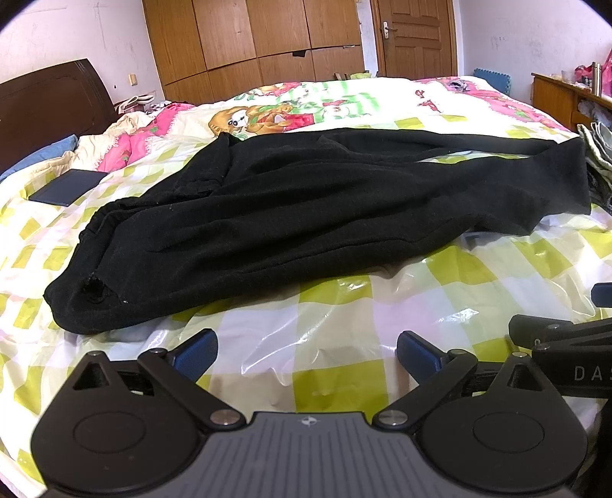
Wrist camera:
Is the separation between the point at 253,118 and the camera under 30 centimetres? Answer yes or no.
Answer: No
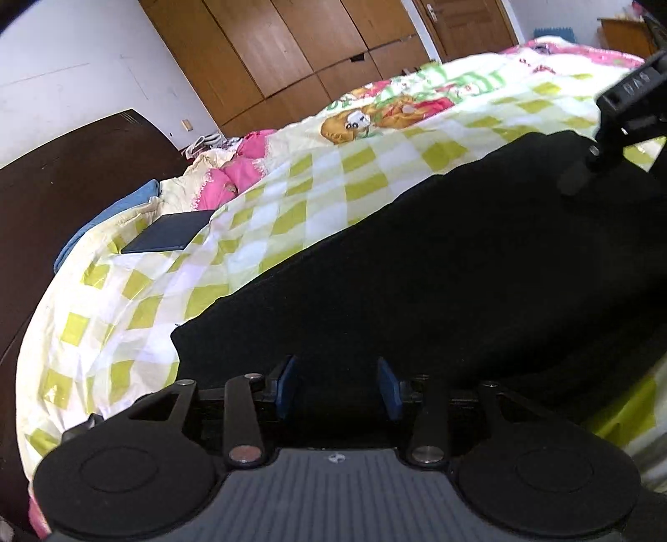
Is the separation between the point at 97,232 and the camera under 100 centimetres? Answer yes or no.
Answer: Yes
